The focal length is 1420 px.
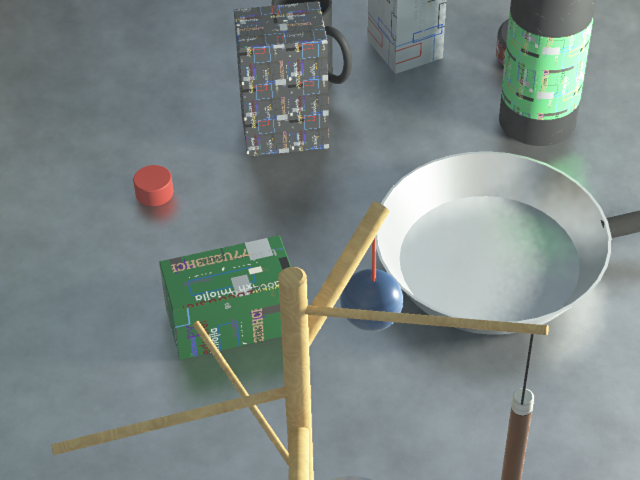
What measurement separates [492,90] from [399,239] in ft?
0.888

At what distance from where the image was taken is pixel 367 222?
900mm

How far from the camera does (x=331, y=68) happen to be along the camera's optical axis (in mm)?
1649

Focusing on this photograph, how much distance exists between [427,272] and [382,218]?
56.7cm

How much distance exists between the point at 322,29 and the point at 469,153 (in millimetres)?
205

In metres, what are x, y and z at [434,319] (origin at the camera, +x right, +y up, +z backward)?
(0.067, -0.046, -0.826)

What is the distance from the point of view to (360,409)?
1.351 metres

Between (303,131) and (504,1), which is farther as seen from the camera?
(504,1)

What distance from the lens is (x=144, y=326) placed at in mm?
1425

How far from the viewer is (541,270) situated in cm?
146.2

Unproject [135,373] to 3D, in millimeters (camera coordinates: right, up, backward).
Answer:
(-180, -130, -1385)

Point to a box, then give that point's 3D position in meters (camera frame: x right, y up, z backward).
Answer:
[225,295], at (-0.090, -0.053, -1.351)

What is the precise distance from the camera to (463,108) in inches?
64.48

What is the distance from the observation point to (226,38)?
5.678ft

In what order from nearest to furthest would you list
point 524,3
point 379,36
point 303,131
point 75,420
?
point 75,420, point 524,3, point 303,131, point 379,36

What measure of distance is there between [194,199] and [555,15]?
431mm

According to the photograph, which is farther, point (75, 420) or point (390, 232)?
point (390, 232)

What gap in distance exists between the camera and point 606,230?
144.3 cm
